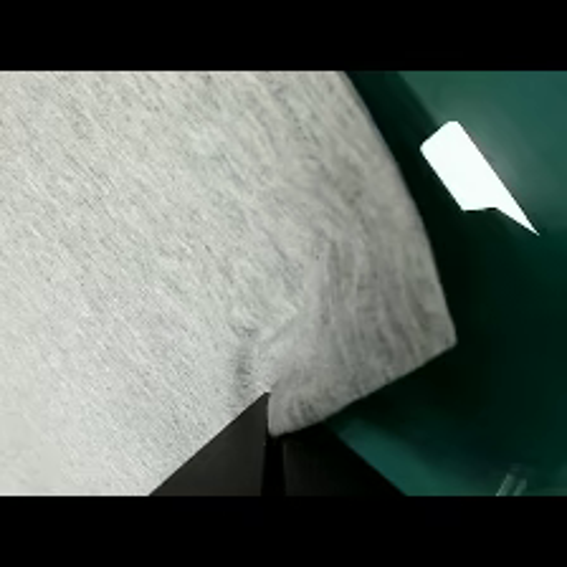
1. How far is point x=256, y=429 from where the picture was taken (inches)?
Its depth is about 5.4in.
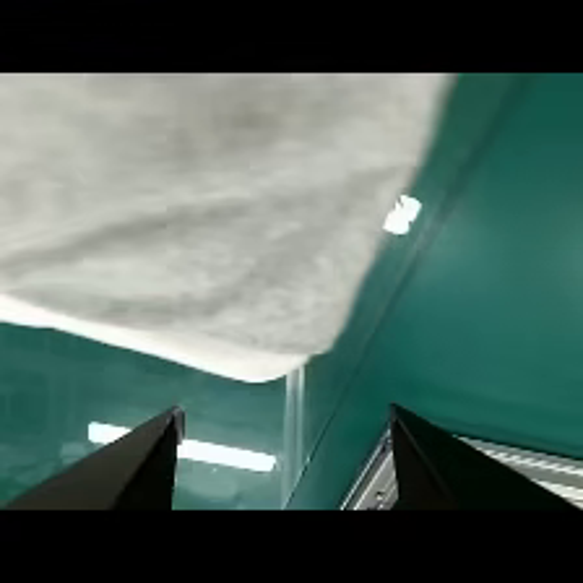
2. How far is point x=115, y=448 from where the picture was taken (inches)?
Its depth is about 5.3in.
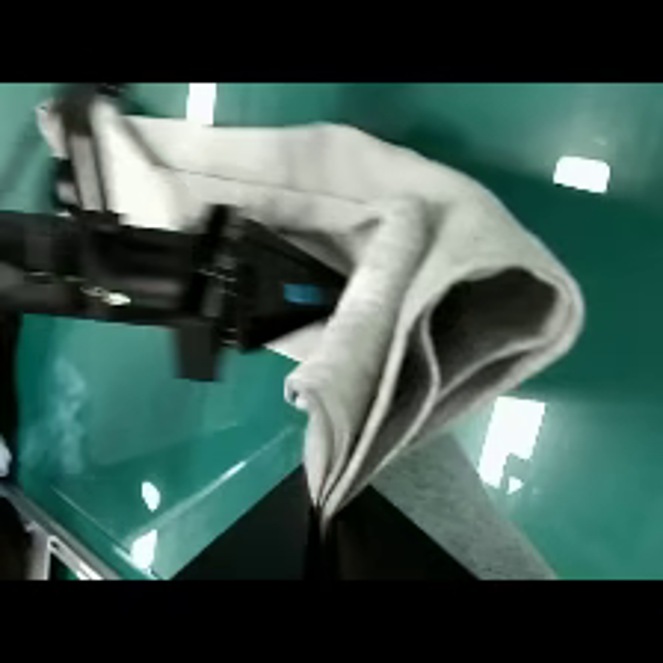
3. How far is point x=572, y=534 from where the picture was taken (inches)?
Its depth is about 14.7in.
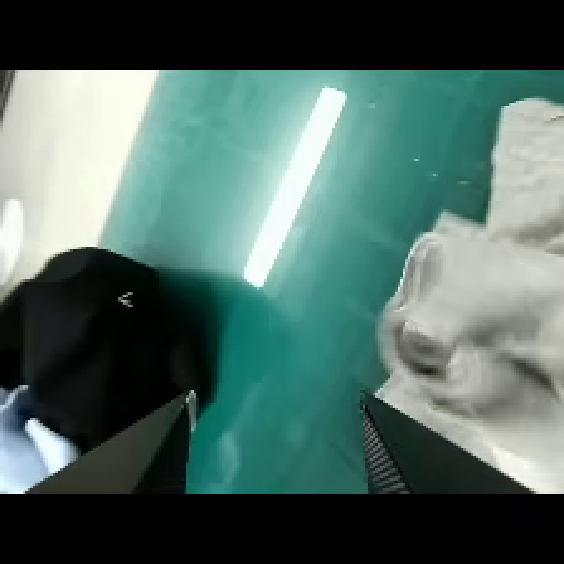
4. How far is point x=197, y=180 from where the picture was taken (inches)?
Its depth is about 17.6in.
